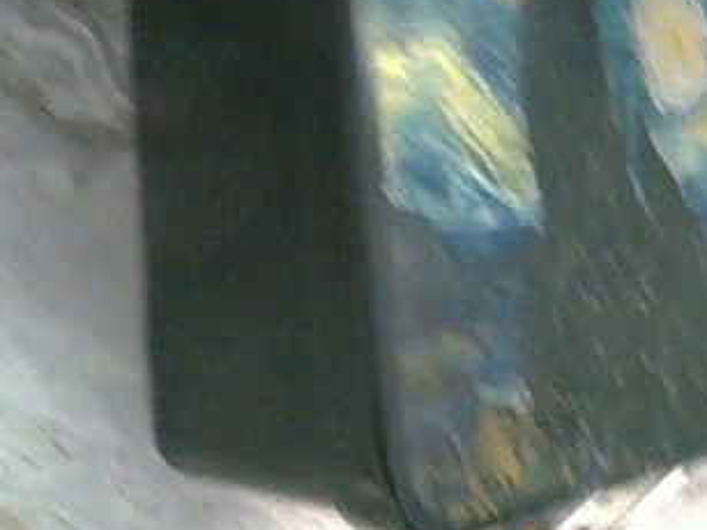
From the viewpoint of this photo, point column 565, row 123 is 166 mm away.
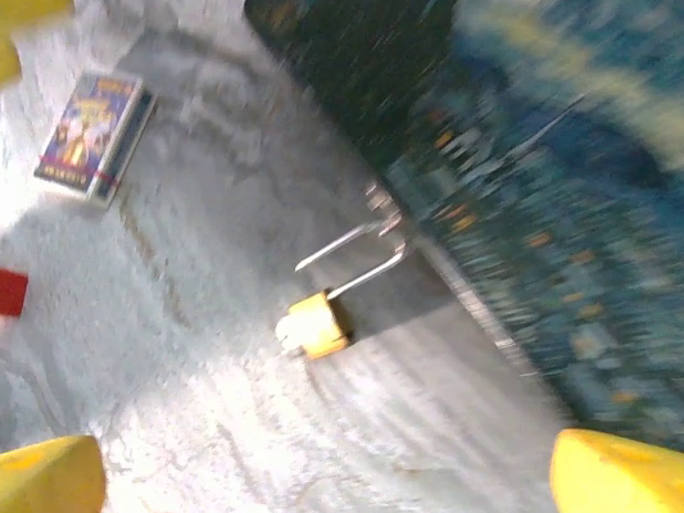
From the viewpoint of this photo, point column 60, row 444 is 84 mm away.
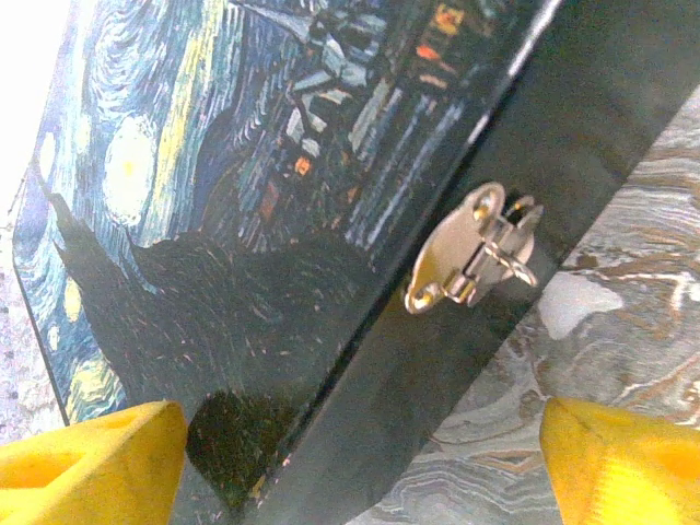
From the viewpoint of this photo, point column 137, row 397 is 115 mm away.
